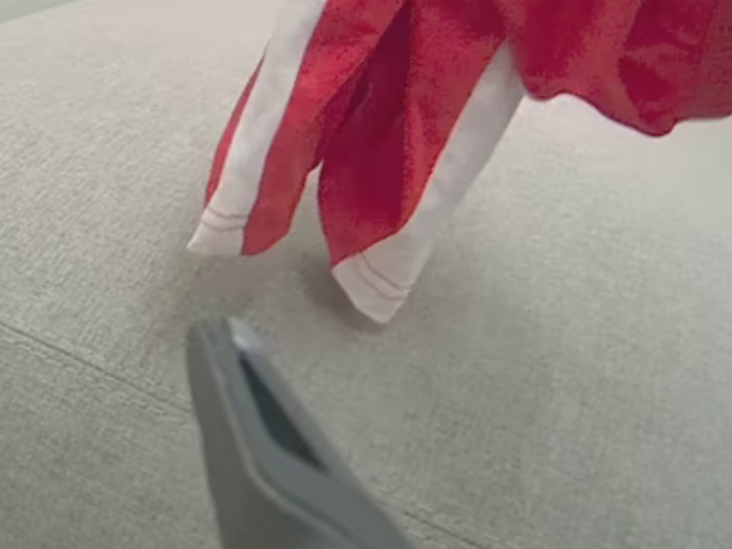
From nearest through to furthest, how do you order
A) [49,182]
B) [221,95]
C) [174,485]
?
[174,485] → [49,182] → [221,95]

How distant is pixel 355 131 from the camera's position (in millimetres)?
334

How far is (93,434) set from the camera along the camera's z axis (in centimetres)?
30.6

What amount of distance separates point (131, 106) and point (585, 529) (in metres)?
0.283

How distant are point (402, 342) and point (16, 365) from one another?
0.139 m

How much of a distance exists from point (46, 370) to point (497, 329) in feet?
0.547

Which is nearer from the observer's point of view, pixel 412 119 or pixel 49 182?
pixel 412 119

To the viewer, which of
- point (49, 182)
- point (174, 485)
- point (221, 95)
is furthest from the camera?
point (221, 95)

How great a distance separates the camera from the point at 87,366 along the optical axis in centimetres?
31.3

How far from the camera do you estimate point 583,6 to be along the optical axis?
0.299 metres

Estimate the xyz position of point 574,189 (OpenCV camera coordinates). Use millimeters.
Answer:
(99, -42, 520)

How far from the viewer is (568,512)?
317 mm

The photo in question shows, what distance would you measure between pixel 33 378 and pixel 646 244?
11.86 inches

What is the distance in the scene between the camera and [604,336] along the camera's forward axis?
1.292 feet

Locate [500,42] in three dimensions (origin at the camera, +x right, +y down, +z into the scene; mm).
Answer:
(39, -72, 313)

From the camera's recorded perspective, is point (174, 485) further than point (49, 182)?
No

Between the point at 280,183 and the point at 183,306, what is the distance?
0.069 meters

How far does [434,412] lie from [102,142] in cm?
19.7

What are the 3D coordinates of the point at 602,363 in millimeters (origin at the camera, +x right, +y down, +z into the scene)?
(81, 32, 377)

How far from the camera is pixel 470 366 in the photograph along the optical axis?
350 millimetres

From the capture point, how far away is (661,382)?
382mm

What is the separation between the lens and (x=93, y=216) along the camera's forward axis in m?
0.364
